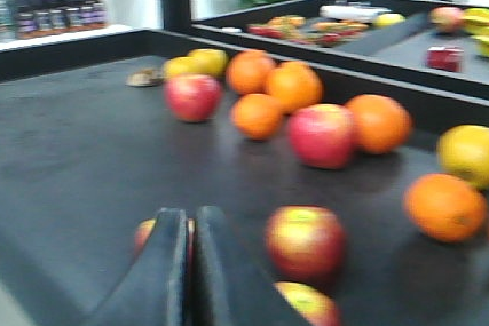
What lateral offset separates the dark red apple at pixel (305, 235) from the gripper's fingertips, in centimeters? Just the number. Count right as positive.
11.2
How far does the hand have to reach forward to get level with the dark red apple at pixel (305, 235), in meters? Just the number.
0.348
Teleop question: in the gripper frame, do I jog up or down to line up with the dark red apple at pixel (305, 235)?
down
